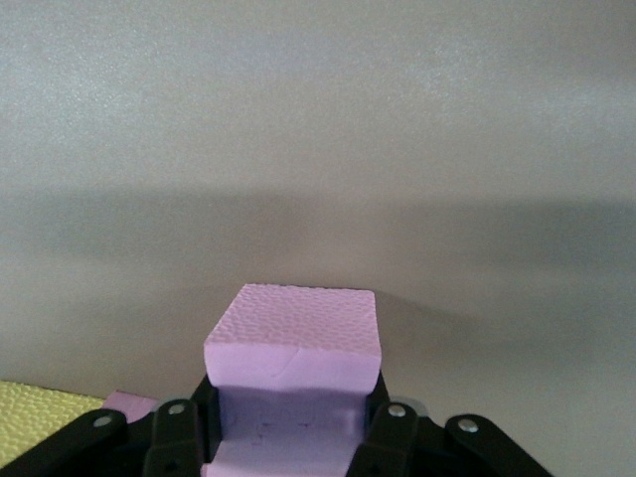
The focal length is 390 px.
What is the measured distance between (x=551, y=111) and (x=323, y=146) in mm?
96

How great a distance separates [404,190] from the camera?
0.17 meters

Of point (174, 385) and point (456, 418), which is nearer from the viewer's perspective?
point (456, 418)

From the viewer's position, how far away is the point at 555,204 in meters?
0.17

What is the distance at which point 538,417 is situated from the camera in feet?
0.63

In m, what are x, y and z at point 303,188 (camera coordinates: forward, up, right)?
(0.168, 0.024, -0.008)

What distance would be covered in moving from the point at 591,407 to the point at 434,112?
0.17m

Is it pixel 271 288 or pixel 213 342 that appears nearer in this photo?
pixel 213 342

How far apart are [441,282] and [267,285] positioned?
80 millimetres

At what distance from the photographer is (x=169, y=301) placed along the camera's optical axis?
7.15 inches

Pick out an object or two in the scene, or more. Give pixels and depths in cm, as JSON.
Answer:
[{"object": "purple cube", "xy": [295, 343], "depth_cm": 12.4}]

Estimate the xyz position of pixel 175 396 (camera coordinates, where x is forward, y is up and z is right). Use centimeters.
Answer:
(19.3, -7.7, -7.4)

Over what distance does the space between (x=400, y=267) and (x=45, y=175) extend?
6.45 inches

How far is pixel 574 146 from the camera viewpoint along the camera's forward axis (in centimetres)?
16.2

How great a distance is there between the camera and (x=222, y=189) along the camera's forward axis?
0.17 metres

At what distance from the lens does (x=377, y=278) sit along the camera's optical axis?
0.18 metres

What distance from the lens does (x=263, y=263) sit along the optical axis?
0.579 feet

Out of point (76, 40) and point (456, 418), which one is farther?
point (76, 40)
